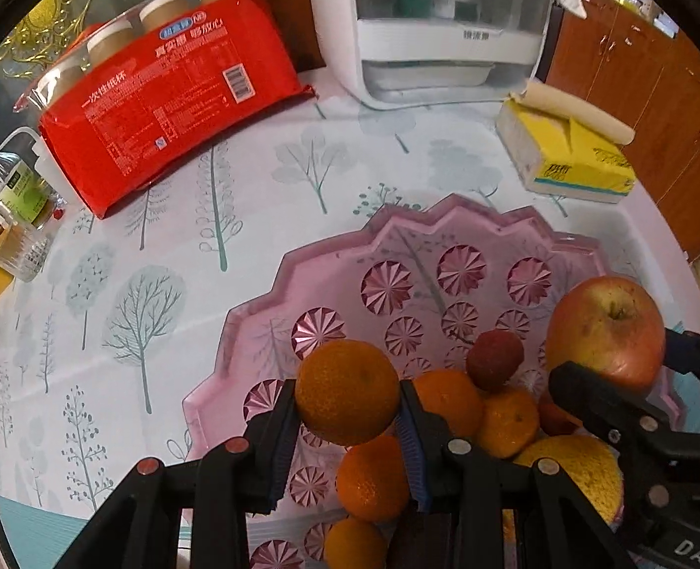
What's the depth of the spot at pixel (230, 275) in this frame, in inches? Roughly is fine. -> Roughly 9in.
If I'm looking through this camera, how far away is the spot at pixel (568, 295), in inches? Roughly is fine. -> 4in or so.
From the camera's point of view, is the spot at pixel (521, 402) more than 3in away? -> Yep
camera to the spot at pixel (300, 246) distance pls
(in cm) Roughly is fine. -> It's roughly 23cm from the lens.
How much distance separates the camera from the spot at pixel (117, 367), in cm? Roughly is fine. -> The depth is 19cm.
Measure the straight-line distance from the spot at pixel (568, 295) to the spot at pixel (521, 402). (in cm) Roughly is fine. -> About 6cm, straight-line.
